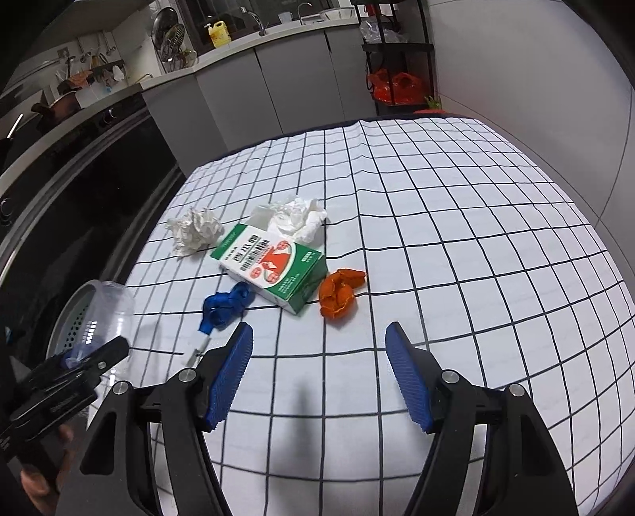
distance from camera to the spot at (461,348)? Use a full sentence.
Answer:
The depth at the spot at (461,348) is 15.0 cm.
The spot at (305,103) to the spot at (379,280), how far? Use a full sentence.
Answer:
The estimated distance from the spot at (379,280) to the spot at (305,103) is 125.3 cm.
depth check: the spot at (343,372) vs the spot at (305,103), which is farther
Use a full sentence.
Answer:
Between the spot at (343,372) and the spot at (305,103), the object deeper in the scene is the spot at (305,103).
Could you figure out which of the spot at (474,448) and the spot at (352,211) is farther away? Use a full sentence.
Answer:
Measured from the camera, the farther of the spot at (474,448) and the spot at (352,211) is the spot at (352,211).
